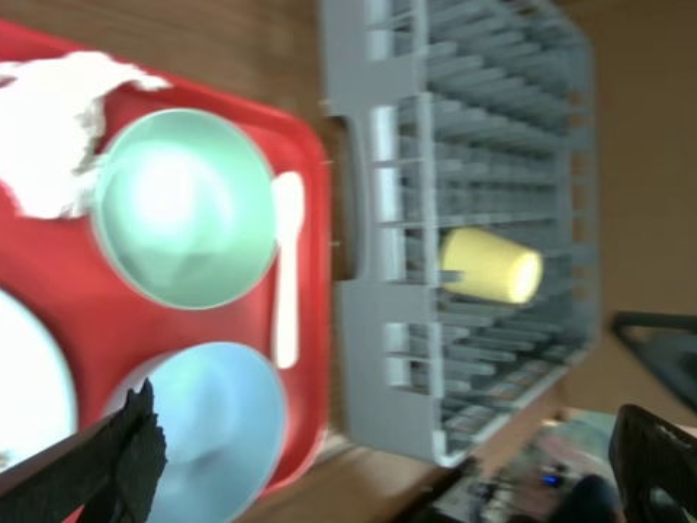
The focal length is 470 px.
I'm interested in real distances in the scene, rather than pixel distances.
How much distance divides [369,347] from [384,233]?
0.350 ft

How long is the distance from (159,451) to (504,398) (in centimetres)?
48.9

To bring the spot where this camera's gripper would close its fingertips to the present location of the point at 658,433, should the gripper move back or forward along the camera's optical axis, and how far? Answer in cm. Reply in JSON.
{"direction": "back", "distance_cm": 1.9}

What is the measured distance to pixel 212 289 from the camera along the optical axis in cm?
31.8

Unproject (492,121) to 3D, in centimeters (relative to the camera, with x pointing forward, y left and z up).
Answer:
(57.8, -18.2, 17.6)

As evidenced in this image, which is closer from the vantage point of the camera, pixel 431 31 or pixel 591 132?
pixel 431 31

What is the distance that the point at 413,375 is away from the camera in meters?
0.41

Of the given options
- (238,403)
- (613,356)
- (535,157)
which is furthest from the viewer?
(613,356)

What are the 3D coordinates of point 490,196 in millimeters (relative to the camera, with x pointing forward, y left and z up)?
(612, -188, 86)

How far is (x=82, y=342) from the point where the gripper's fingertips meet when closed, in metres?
0.25

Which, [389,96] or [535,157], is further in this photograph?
[535,157]

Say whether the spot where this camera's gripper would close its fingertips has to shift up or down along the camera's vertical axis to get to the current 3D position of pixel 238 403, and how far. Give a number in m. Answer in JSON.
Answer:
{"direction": "down", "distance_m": 0.070}

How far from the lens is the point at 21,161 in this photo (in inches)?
9.60

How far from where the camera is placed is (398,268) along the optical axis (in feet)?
1.34

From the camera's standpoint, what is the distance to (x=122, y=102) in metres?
0.30

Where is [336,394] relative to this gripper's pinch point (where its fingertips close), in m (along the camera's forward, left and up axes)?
(0.353, 0.018, -0.092)

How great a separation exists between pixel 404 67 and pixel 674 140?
2.095ft

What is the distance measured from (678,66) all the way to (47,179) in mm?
908

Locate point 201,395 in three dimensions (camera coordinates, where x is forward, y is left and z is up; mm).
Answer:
(341, 103, -95)

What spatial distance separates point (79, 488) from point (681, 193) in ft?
3.05

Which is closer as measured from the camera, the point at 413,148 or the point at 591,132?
the point at 413,148

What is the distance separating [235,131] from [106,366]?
0.541ft

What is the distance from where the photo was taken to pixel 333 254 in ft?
1.45

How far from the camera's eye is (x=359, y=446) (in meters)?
0.47

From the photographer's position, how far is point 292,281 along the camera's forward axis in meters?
0.39

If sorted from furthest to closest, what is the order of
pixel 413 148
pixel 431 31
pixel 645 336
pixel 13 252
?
1. pixel 431 31
2. pixel 413 148
3. pixel 645 336
4. pixel 13 252

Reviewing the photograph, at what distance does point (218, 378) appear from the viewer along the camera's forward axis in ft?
1.15
